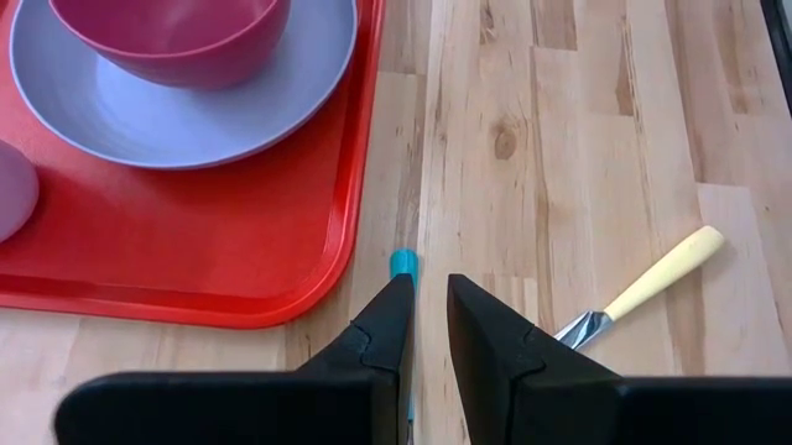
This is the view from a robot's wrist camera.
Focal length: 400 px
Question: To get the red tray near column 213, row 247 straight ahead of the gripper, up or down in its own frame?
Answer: down

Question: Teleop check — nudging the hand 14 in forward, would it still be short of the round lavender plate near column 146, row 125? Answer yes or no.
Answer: no

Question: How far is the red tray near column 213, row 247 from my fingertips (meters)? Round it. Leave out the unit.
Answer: 0.22

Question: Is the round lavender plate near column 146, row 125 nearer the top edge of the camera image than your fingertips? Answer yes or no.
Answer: yes

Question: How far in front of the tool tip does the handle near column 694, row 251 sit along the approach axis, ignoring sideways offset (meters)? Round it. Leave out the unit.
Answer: 0.17

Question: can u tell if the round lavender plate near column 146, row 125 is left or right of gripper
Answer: left

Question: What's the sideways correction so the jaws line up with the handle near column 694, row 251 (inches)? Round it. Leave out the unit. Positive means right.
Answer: 8

